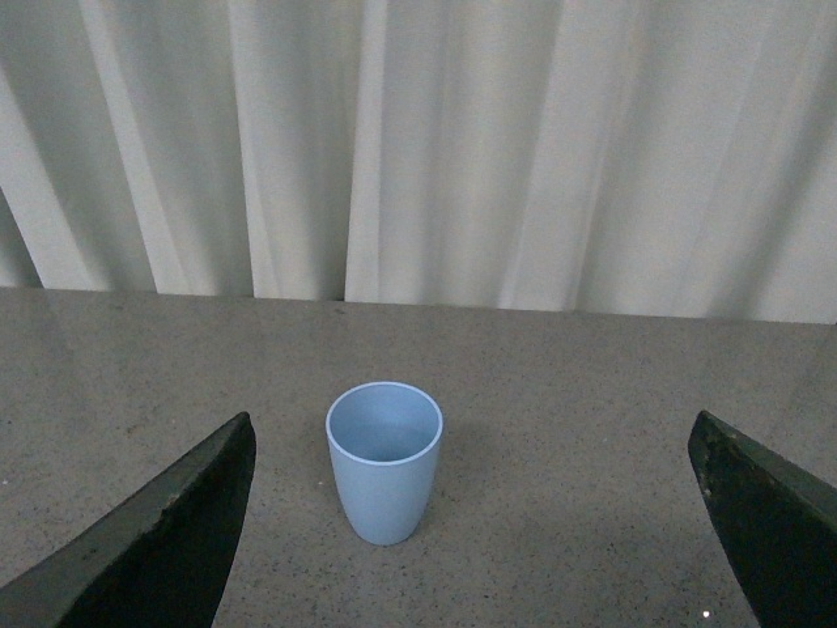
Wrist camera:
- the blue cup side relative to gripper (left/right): left
